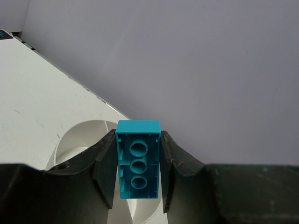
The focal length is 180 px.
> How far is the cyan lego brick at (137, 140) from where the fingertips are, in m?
Roughly 0.018 meters.
